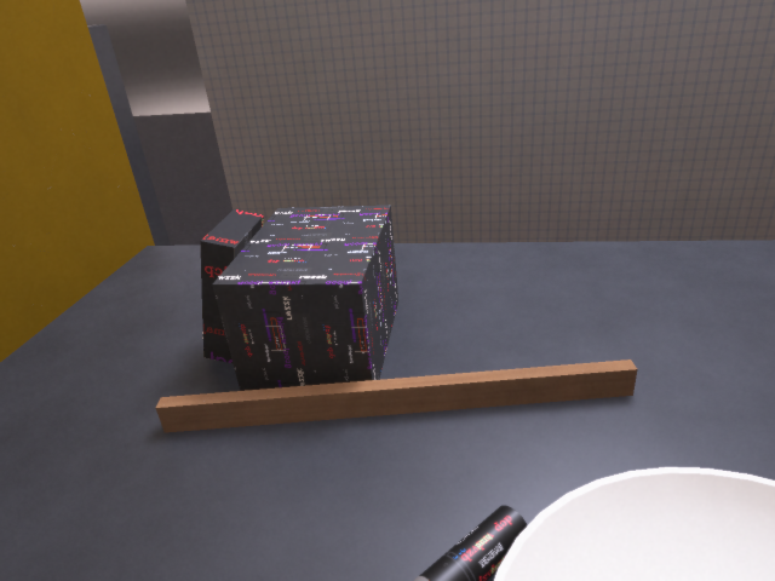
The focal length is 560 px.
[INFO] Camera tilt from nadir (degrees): 61
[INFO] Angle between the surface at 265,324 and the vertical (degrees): 0
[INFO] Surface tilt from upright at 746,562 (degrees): 58
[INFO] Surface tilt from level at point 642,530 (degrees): 40
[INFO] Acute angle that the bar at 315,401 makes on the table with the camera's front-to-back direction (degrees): 89
